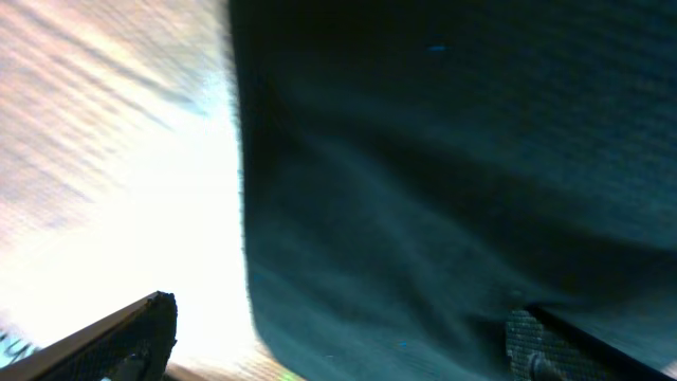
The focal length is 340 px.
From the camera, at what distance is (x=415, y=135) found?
0.380ft

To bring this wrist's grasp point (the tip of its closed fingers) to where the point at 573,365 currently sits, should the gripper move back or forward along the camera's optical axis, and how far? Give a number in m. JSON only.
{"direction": "back", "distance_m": 0.024}

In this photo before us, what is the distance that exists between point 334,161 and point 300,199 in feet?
0.082

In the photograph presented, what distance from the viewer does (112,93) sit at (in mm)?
134

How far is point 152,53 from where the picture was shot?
123 millimetres

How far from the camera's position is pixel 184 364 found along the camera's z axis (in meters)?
0.240

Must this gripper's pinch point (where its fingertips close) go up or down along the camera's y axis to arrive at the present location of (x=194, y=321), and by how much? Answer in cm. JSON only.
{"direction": "down", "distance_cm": 4.6}

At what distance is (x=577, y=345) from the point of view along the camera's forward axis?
70 mm

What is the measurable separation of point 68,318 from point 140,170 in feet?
0.508

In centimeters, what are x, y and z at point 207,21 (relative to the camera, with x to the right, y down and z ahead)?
(-4.4, -5.7, 11.4)

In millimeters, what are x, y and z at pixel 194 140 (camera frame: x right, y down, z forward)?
(-60, -21, 140)

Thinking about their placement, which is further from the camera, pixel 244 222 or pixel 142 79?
pixel 244 222

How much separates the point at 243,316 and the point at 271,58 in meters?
0.147

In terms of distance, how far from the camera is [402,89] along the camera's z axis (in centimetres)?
11.1

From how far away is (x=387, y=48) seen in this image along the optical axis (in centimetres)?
10.7

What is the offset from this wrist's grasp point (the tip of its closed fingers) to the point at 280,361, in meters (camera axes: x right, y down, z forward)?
(-0.036, 0.072, 0.118)

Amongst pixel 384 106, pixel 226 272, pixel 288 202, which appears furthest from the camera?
pixel 226 272

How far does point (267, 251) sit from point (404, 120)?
3.61 inches

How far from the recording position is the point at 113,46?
0.405 feet

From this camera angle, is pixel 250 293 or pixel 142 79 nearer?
pixel 142 79

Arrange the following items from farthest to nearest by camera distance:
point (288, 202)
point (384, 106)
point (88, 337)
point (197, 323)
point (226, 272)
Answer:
point (197, 323) → point (226, 272) → point (288, 202) → point (384, 106) → point (88, 337)

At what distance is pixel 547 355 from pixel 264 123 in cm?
11.3

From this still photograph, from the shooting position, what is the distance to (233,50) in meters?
0.118

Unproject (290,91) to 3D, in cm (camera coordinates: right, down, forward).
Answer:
(-1.8, -3.5, 12.1)

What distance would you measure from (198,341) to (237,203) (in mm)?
121

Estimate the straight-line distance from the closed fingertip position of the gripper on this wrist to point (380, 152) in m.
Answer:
0.056

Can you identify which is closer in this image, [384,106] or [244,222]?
[384,106]
